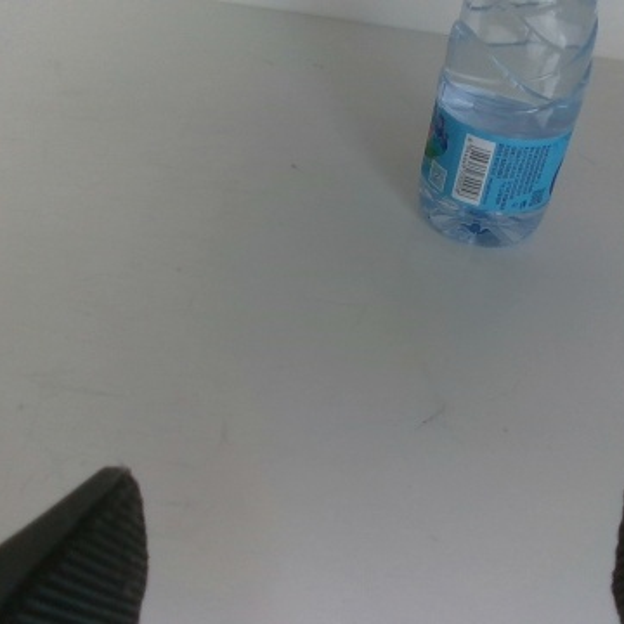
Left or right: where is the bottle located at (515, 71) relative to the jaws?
Right.
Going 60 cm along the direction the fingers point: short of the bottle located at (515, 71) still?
No.
